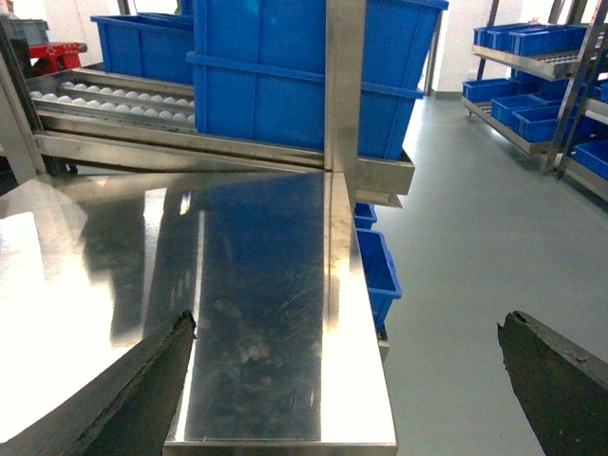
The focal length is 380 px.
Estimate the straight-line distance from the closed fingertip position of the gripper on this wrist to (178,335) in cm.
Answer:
4.3

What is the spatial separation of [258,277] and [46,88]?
981 millimetres

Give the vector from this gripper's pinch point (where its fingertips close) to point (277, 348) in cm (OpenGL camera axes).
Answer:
(-4.1, -8.5, -26.4)

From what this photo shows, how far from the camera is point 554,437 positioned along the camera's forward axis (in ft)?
0.262

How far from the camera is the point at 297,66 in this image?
751mm

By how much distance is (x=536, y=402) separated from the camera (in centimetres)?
8.5

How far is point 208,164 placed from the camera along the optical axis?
777 millimetres

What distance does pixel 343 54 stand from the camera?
0.653 meters

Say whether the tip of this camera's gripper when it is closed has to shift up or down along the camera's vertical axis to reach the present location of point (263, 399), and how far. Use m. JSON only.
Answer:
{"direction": "down", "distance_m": 0.114}

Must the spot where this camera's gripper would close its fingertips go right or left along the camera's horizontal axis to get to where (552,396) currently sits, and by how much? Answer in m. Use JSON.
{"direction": "right", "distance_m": 0.041}

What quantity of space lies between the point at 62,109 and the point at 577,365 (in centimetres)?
113.3

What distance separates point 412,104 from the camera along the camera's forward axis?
0.764 meters

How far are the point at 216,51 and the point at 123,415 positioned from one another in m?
0.802

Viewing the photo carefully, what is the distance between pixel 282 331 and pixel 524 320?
316 mm

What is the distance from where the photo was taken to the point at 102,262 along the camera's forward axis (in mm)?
487

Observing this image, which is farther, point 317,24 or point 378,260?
point 378,260

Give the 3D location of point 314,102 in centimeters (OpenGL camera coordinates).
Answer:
(0.7, 27.7, -78.2)

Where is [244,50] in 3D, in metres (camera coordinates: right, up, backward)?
(-0.132, 0.367, -0.746)

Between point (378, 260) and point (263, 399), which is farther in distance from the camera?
point (378, 260)

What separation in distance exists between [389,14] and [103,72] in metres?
0.923

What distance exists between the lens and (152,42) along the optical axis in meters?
1.146

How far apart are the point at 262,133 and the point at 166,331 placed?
0.780 metres

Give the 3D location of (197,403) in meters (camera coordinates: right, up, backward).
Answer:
(-0.095, -0.139, -0.313)

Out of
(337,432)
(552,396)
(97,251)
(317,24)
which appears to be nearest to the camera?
(552,396)

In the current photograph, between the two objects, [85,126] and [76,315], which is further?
[85,126]

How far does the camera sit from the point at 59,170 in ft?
2.605

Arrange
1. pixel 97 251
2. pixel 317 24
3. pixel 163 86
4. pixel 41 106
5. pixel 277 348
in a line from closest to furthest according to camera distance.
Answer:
1. pixel 277 348
2. pixel 97 251
3. pixel 317 24
4. pixel 41 106
5. pixel 163 86
